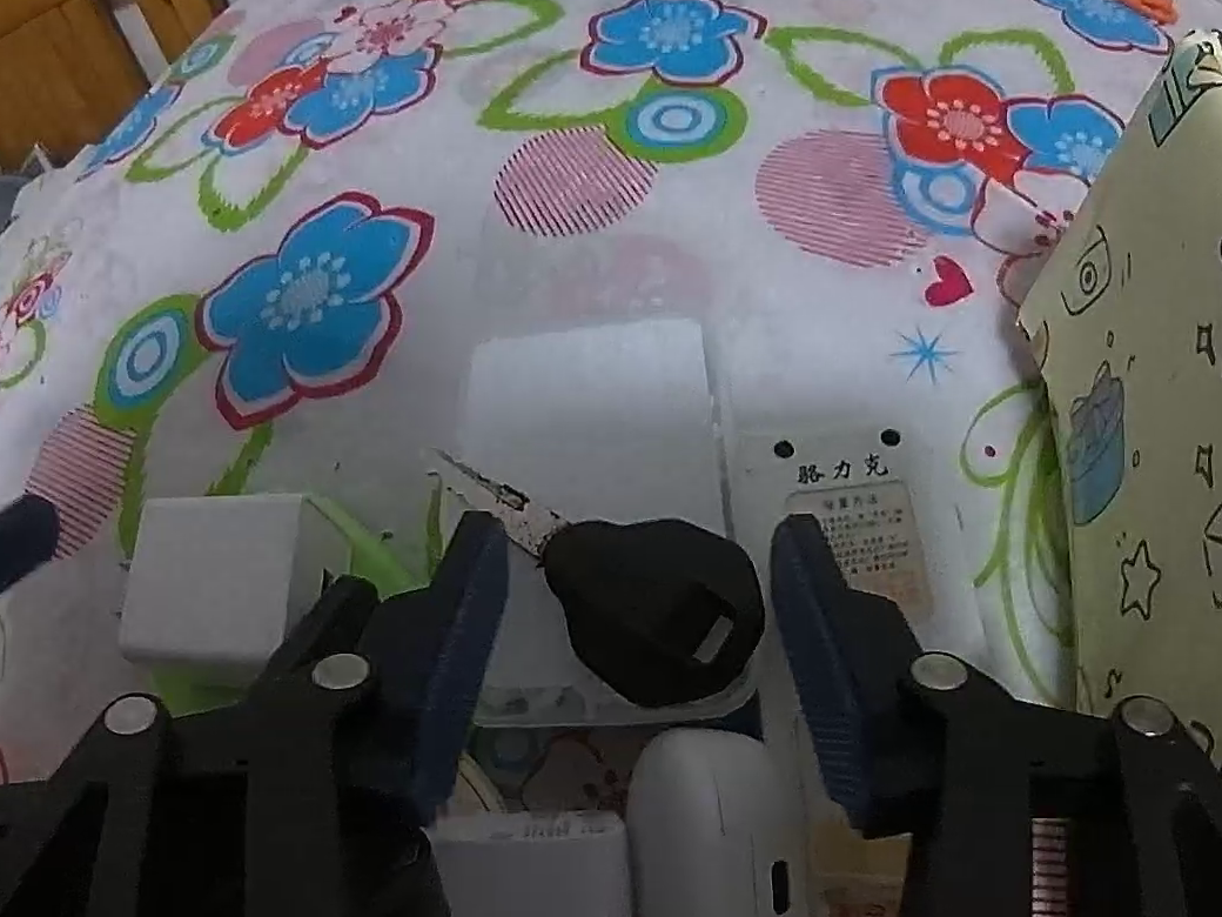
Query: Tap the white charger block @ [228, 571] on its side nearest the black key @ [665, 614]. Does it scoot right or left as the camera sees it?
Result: left
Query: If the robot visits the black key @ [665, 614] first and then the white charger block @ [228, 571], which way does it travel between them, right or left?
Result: left
